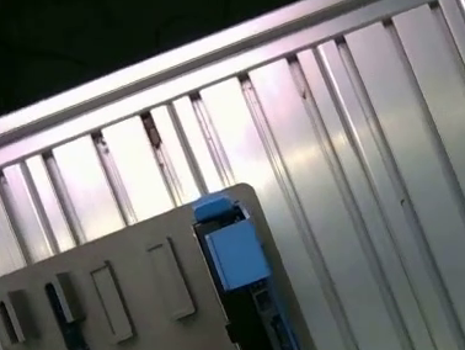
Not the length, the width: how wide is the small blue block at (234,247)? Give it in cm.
~2.1 centimeters.

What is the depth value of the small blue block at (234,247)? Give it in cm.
~20.9 centimeters.

